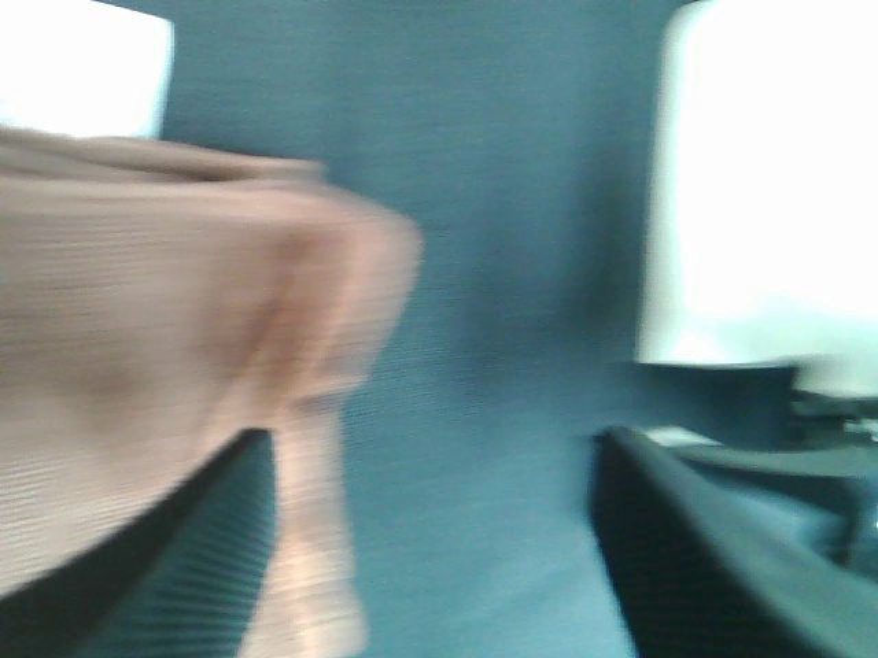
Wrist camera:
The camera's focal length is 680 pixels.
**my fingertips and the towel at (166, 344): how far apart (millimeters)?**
88

